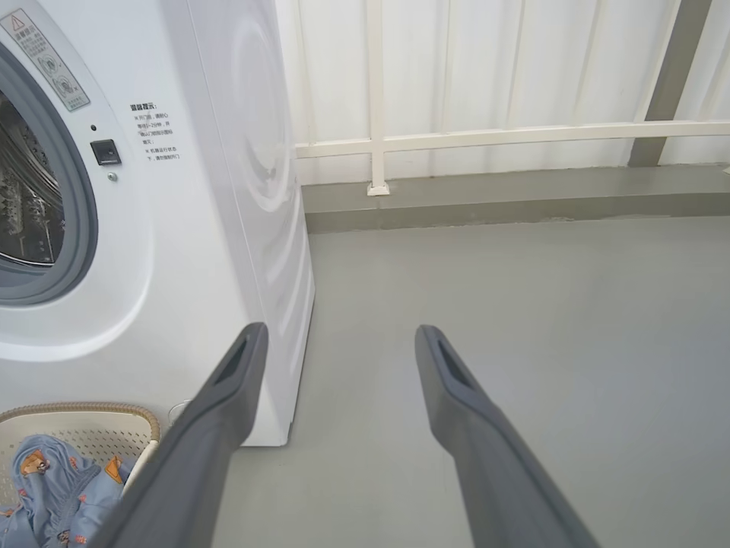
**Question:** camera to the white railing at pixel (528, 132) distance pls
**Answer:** About 107.6 cm.

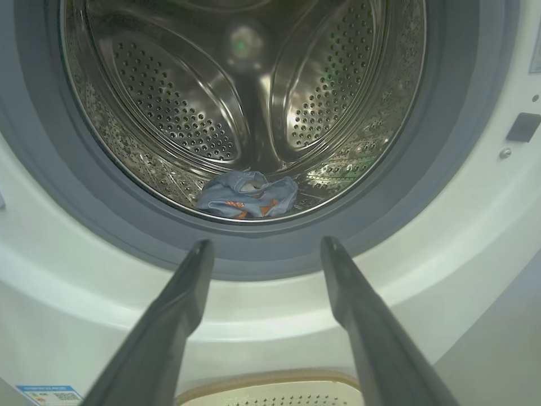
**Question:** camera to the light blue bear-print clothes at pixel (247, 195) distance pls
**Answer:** About 35.7 cm.

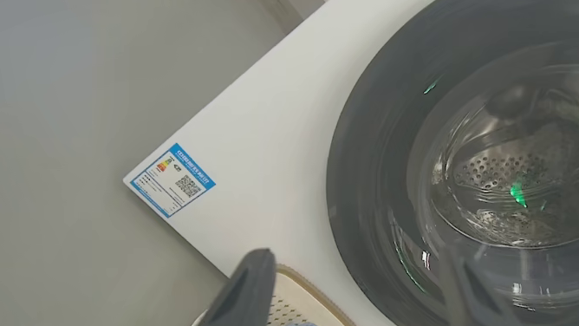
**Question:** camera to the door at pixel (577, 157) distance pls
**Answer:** About 43.7 cm.

